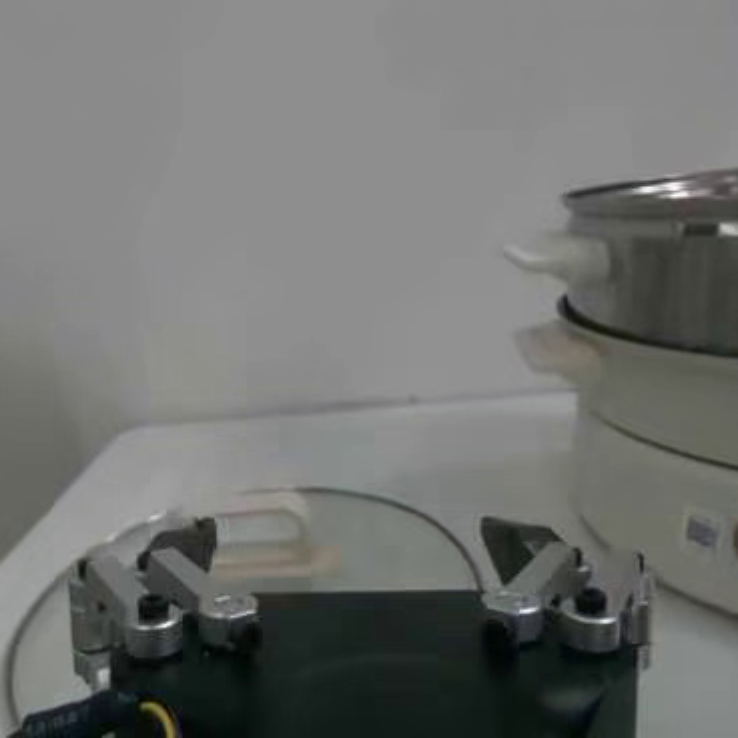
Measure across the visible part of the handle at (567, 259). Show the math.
True size ≈ 5.5 cm
Edge pixels: (508, 259), (608, 259)
Apparent size = 608 − 508 = 100 px
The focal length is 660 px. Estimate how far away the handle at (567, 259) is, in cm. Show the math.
Distance from the camera = focal length × true size ÷ apparent size = 660 × 5.5 ÷ 100 = 36.3 cm
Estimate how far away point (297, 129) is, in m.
0.662
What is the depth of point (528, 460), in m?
0.562
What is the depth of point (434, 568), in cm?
42.5
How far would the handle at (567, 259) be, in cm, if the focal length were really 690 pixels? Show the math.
Distance from the camera = focal length × true size ÷ apparent size = 690 × 5.5 ÷ 100 = 38.0 cm
